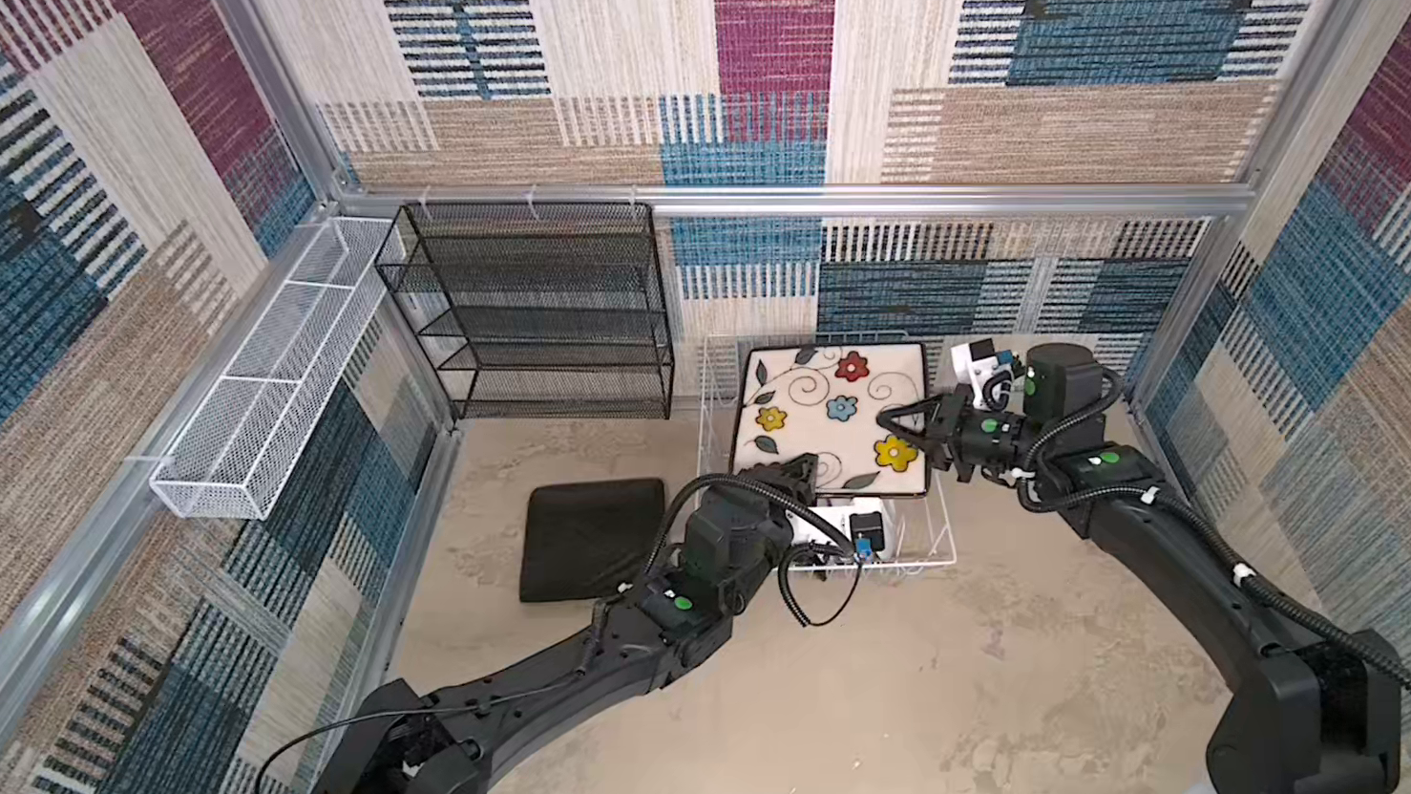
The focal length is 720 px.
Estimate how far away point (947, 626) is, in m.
0.968
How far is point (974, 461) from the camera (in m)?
0.733
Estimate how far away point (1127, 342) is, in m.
1.193
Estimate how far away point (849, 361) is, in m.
0.845
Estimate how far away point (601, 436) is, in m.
1.191
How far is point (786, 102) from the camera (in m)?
0.877
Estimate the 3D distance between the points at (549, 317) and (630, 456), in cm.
25.0
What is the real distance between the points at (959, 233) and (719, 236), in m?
0.343
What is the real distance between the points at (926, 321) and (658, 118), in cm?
51.2
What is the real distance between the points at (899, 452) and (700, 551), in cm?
27.6
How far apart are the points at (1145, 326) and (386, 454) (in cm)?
119.8
